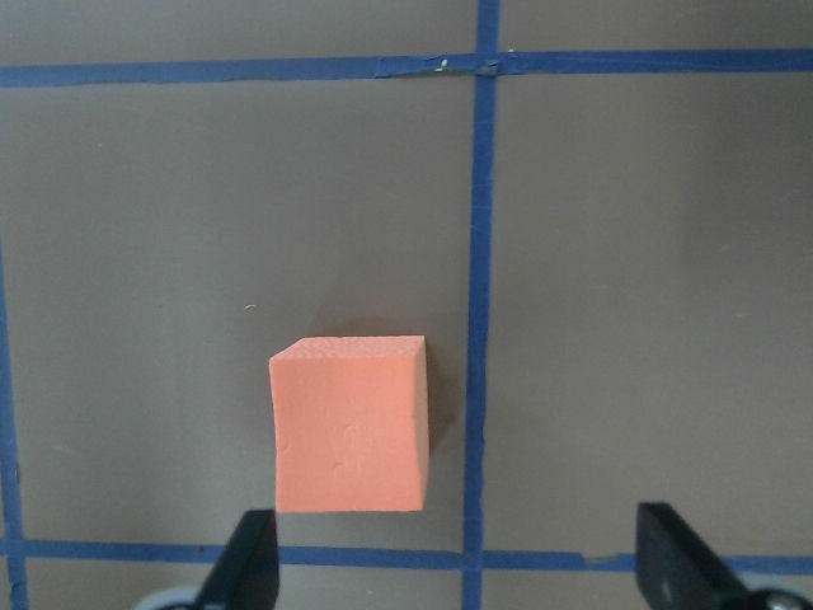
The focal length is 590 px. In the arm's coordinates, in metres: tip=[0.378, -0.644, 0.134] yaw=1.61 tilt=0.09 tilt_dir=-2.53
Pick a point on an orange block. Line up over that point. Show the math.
Orange block: at (348, 394)
Spot straight below the gripper: (449, 419)
Error right in the image ≈ -0.038 m
Error up in the image ≈ 0.024 m
Image right, in the arm's axes = (cos(yaw), sin(yaw)) = (cos(1.61), sin(1.61)) = (-0.039, 0.999)
Image up, in the arm's axes = (-sin(yaw), cos(yaw)) = (-0.999, -0.039)
Move = error right × image right + error up × image up = -0.038 × (-0.039, 0.999) + 0.024 × (-0.999, -0.039) = (-0.022, -0.039) m
Goal = tip + move = (0.378, -0.644) + (-0.022, -0.039) = (0.356, -0.683) m
Length of the move = √((-0.022)² + (-0.039)²) = 0.045 m
Already lined up (within 0.02 m)? 0.045 ≥ 0.02, so no
